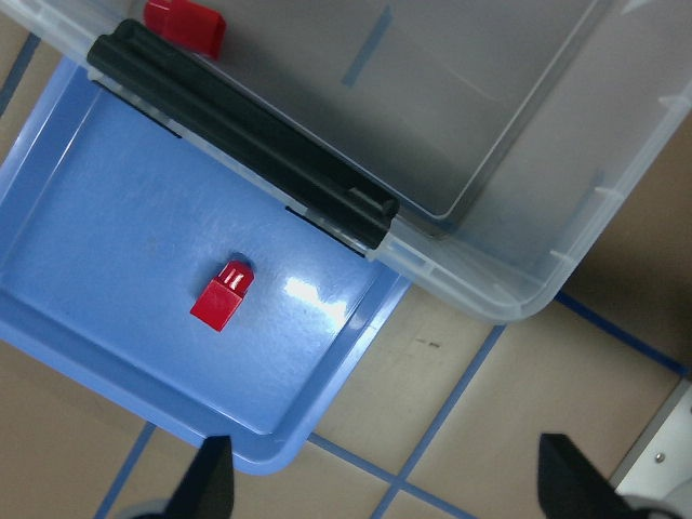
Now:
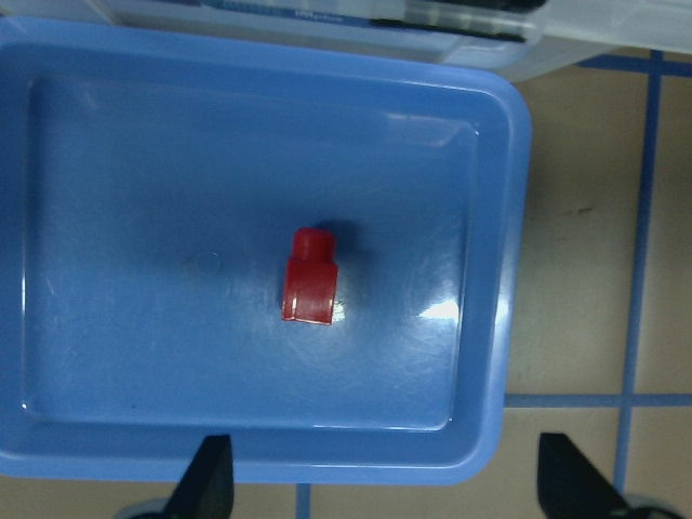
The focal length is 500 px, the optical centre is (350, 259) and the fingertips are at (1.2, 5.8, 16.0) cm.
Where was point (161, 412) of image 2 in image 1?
[84, 326]
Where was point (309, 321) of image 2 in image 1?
[206, 323]
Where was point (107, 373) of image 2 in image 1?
[61, 283]
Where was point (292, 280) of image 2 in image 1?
[208, 293]
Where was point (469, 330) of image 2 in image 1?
[314, 381]
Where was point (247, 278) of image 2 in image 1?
[185, 272]
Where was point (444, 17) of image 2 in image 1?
[325, 225]
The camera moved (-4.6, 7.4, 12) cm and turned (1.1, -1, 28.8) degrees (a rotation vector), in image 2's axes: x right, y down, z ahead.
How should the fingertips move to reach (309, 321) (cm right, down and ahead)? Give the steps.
In image 1: (206, 323)
Lens distortion: small
Corrected for the turn = (206, 323) rotated by (-1.1, 1, -28.8) degrees = (265, 391)
Shift in y = 391 - 321 = 70 px
Pixels from centre = 391 - 259 = 132 px
Depth = (focal length * move down - pixels from centre * move ahead) / shift = (500 * 7.4 - 132 * 12) / 70 = (3700 - 1584) / 70 = 2116 / 70 = 30.2 cm
Right of the camera = (x - centre x) * depth / focal length = (309 - 350) * 30.2 / 500 = -2.5 cm
Down from the camera = (y - centre y) * depth / focal length = (321 - 259) * 30.2 / 500 = 3.7 cm
Offset = (right, down, depth) - fingertips = (-2.5, 3.7, 30.2) - (1.2, 5.8, 16.0) = (-3.7, -2.1, 14.2) cm
Is that point where the fingertips would close? no
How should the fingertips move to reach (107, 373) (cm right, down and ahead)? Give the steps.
In image 1: (61, 283)
Lens distortion: small
Corrected for the turn = (61, 283) rotated by (-1.1, 1, -28.8) degrees = (120, 425)
Shift in y = 425 - 373 = 52 px
Pixels from centre = 425 - 259 = 166 px
Depth = (focal length * move down - pixels from centre * move ahead) / shift = (500 * 7.4 - 166 * 12) / 52 = (3700 - 1992) / 52 = 1708 / 52 = 32.8 cm
Right of the camera = (x - centre x) * depth / focal length = (107 - 350) * 32.8 / 500 = -15.9 cm
Down from the camera = (y - centre y) * depth / focal length = (373 - 259) * 32.8 / 500 = 7.5 cm
Offset = (right, down, depth) - fingertips = (-15.9, 7.5, 32.8) - (1.2, 5.8, 16.0) = (-17.1, 1.7, 16.8) cm
Is that point where the fingertips would close? no
